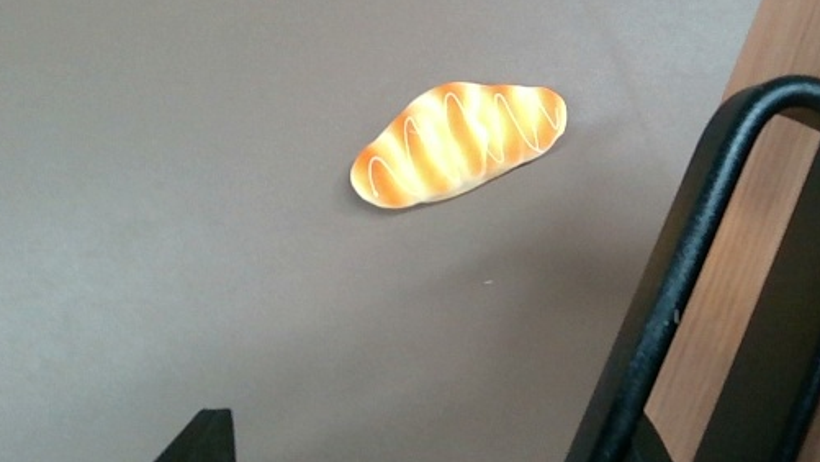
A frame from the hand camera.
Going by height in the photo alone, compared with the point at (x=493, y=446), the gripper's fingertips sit higher.
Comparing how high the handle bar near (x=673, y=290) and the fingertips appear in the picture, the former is higher.
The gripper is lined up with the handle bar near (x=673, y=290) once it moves 2 inches right and 1 inch up.
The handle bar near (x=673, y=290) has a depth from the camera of 5 inches.
